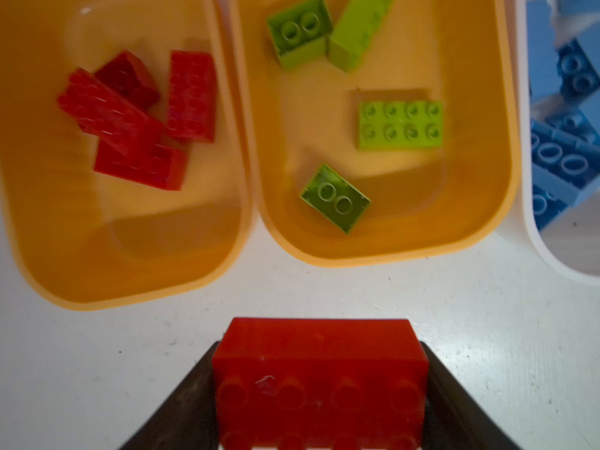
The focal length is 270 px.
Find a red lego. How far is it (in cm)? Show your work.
Position in the image: (320, 383)
Edges: (215, 384), (426, 384)
Apparent size = 426 - 215 = 211 px
True size ≈ 5.7 cm
Depth = focal length · true size / apparent size = 270 · 5.7 / 211 = 7.3 cm
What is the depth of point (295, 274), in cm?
23.6
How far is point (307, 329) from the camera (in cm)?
8.0
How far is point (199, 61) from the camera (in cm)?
20.7
